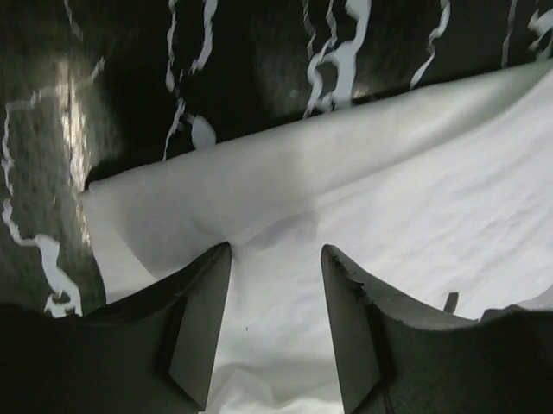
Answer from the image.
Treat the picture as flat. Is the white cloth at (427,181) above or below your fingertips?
Above
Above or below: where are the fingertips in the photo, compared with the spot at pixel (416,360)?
Above
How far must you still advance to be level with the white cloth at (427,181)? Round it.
4 cm
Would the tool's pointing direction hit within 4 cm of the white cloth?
No
